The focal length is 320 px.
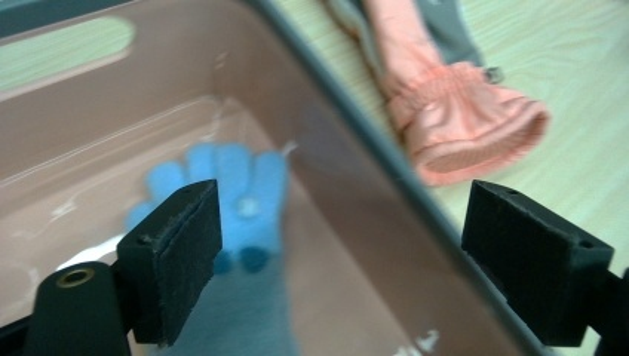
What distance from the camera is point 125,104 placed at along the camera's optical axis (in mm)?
182

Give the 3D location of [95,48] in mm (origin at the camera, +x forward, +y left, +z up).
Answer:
(219, 150, 89)

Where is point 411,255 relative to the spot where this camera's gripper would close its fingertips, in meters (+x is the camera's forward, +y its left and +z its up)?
(0.037, -0.036, -0.029)

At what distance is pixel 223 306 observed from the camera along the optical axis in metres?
0.17

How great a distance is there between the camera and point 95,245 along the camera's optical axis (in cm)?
17.4

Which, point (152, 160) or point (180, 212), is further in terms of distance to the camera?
point (152, 160)

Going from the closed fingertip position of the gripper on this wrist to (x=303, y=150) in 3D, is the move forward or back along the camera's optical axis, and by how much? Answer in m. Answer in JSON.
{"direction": "forward", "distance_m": 0.070}

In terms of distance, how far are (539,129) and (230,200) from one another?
7.91 inches

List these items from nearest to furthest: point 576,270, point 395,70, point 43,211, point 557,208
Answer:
point 576,270 < point 43,211 < point 395,70 < point 557,208

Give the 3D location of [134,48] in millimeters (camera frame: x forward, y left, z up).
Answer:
(157, 89, 64)

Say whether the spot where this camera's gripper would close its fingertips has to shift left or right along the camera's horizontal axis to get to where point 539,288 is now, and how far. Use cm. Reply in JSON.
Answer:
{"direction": "right", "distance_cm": 4.0}

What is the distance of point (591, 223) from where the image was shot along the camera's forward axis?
9.30 inches

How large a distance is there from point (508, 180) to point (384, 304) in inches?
5.31

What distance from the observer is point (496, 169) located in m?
0.24

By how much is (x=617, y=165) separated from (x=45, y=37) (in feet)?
1.44

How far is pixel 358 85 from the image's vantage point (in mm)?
246

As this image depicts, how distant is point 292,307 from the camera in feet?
0.59

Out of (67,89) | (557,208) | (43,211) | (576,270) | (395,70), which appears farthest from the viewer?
(557,208)

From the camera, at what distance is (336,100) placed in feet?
0.46

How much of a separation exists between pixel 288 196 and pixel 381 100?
106 millimetres

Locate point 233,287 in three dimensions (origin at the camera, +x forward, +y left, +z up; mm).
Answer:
(172, 43, -58)

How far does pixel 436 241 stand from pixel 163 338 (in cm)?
10.6

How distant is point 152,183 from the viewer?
0.18m

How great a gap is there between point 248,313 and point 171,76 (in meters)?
0.14

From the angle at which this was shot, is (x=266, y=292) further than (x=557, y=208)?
No

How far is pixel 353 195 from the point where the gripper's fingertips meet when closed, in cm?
5.2

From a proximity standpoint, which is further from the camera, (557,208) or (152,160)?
(557,208)
